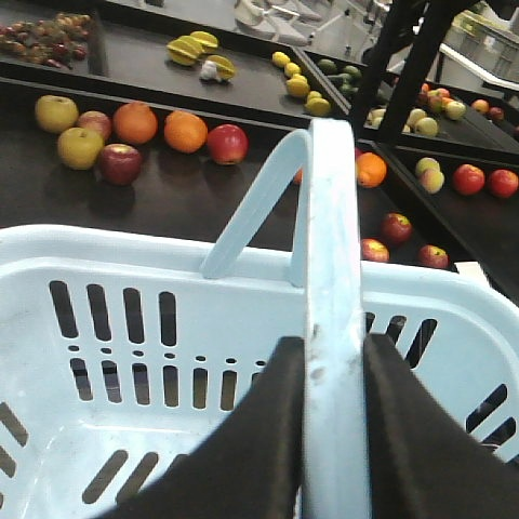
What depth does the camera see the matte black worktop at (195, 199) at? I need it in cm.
Close to 109.6 centimeters.
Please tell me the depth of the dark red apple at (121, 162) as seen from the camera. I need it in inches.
The camera is 40.0 inches from the dark red apple at (121, 162).
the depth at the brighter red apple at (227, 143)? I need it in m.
Looks like 1.221 meters.
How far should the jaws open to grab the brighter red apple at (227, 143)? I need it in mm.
93 millimeters or so.
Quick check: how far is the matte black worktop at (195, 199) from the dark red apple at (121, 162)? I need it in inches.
Estimated: 6.1 inches.
